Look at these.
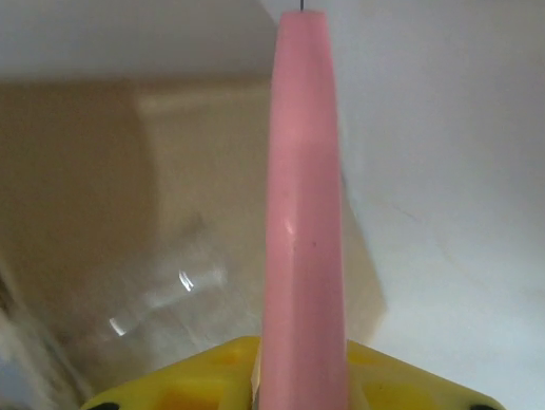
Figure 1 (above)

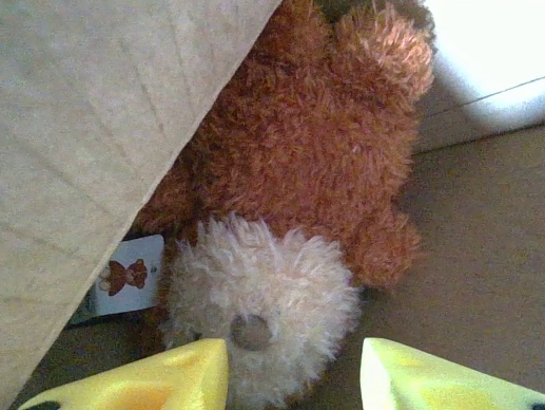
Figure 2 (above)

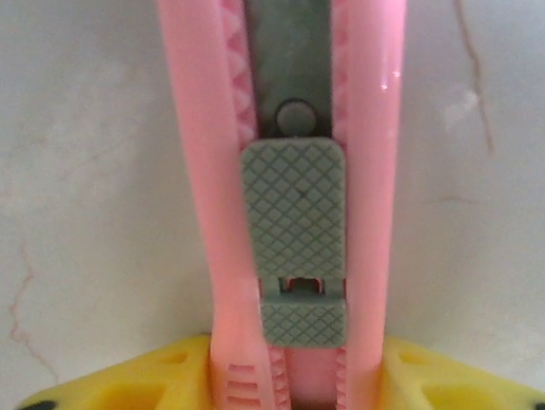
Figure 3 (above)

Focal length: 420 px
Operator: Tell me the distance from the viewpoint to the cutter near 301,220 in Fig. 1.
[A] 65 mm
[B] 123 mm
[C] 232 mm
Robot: [A]
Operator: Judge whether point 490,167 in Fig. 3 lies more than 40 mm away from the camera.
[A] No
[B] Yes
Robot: [B]
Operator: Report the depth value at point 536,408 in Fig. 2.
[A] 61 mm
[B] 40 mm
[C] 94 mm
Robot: [A]
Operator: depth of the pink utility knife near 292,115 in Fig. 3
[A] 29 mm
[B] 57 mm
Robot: [B]
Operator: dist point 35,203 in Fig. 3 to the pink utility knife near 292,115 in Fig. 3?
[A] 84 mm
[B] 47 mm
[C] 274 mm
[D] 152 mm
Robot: [B]
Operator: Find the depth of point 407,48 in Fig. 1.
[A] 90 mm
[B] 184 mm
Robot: [B]
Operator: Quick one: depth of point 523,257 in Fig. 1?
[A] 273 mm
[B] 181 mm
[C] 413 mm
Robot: [B]
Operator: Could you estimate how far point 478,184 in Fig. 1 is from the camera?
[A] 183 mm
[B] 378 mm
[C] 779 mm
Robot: [A]
